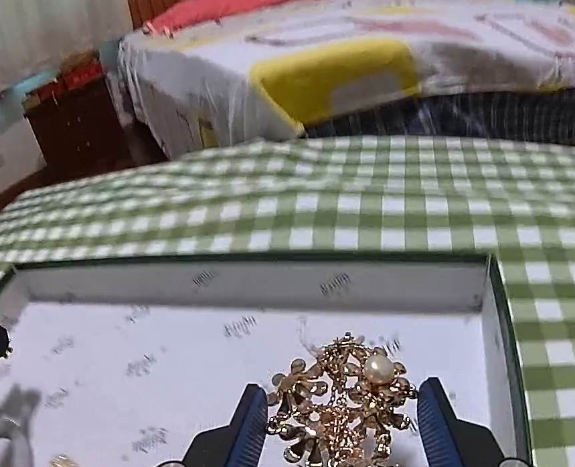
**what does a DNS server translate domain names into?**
IP addresses

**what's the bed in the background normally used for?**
sleeping or resting

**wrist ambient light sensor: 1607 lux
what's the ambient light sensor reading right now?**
1607 lux

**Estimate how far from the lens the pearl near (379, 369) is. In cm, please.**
11.6

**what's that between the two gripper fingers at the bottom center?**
It's a gold-toned piece of jewelry with flower shapes and a pearl-like bead.

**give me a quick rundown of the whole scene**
A gripper is over a shallow white box with a dark green rim, with gold-toned jewelry between its fingers. The box sits on a green and white checked cloth. Behind it there's a bed with a patterned cover and a dark brown piece of furniture off to the left.

